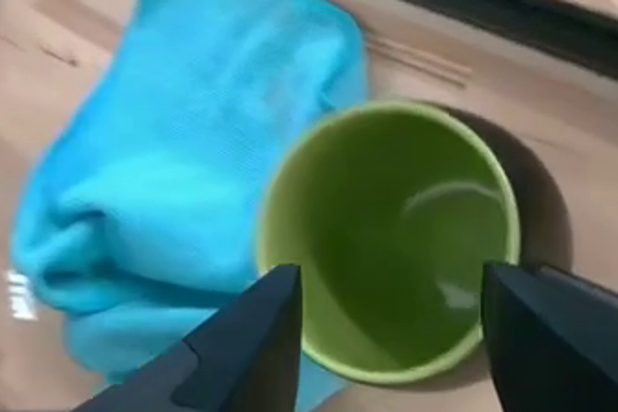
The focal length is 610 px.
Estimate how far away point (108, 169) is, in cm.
34.0
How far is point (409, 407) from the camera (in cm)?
28.2
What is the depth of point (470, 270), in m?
0.27
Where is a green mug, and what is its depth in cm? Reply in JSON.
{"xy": [390, 238], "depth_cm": 26.0}
